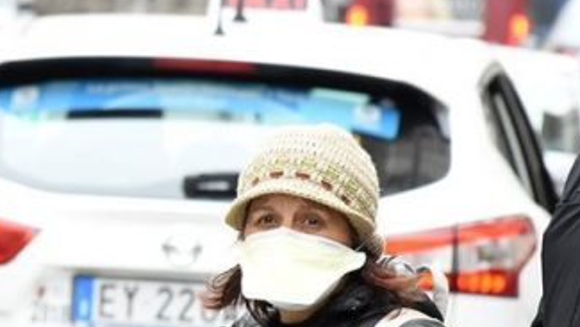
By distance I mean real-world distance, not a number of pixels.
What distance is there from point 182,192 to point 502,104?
202 centimetres

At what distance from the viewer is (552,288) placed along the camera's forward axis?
8577mm

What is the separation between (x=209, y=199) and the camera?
42.5ft

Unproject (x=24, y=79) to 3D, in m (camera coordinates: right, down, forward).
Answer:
(-0.66, -0.21, 13.29)

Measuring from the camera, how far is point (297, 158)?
7.90 m

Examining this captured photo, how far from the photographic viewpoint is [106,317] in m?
12.8

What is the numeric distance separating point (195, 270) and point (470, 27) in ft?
205

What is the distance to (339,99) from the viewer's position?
13.0 meters

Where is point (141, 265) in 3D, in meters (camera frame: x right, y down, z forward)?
(-0.35, 0.24, 12.74)

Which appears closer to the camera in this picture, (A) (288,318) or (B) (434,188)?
(A) (288,318)

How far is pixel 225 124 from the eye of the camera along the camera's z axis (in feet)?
43.2

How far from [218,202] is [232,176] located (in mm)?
151

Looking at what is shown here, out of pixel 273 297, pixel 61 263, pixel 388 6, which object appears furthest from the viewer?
pixel 388 6

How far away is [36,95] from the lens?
43.4ft

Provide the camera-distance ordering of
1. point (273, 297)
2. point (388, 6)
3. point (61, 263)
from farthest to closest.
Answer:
1. point (388, 6)
2. point (61, 263)
3. point (273, 297)

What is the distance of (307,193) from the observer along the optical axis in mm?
7860

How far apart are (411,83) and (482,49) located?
5.72ft

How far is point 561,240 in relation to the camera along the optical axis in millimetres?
8562

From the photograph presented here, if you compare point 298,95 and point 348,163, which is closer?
point 348,163

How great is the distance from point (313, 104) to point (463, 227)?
0.60m

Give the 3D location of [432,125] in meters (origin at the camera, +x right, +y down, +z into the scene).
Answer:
(0.35, -0.09, 13.12)

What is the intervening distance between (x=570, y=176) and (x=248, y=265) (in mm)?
1028
